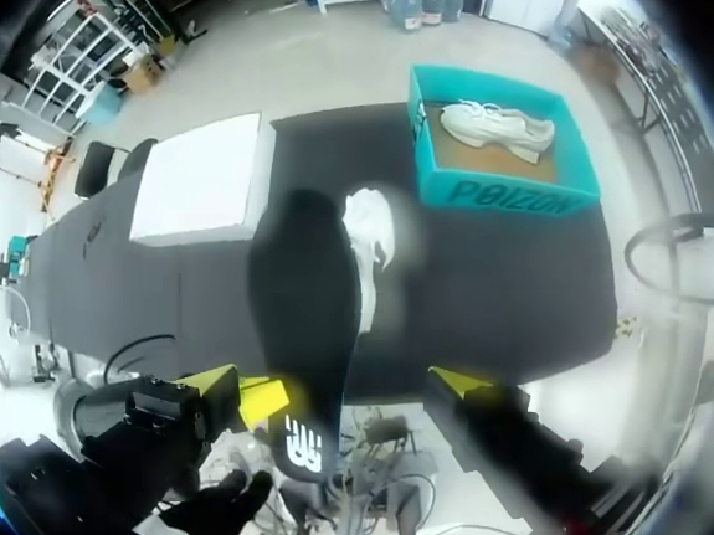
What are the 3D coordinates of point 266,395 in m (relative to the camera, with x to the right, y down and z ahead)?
(-0.063, 0.090, 0.161)

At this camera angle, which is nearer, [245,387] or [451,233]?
[245,387]

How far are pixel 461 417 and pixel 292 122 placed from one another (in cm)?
70.6

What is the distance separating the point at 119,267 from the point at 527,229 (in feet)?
3.866

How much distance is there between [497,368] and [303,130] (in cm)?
72.1

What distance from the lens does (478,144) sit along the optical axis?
0.525m

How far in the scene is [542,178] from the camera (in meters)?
0.515

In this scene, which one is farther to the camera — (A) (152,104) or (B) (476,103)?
(A) (152,104)

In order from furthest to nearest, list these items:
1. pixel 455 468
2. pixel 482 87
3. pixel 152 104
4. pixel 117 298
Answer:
1. pixel 152 104
2. pixel 455 468
3. pixel 117 298
4. pixel 482 87

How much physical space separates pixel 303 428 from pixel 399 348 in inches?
14.27

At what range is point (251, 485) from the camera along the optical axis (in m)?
1.022

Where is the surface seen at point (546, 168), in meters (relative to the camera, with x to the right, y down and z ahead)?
(0.501, -0.259, 0.516)

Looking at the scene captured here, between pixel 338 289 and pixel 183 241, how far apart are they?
1.837 feet

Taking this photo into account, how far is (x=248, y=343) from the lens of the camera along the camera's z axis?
53.4 cm

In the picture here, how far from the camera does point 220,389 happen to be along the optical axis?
8.1cm

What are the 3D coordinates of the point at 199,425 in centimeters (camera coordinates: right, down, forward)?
(-5.1, 5.2, 6.3)

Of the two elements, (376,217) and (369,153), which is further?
(369,153)

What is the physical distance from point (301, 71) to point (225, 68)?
0.817 m

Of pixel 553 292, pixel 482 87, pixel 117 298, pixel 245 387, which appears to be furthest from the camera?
pixel 117 298

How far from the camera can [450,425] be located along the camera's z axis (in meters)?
0.076

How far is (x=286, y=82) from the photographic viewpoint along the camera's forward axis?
4.960 ft

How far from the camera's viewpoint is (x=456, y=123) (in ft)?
1.636

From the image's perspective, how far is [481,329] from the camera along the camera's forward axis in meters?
0.499
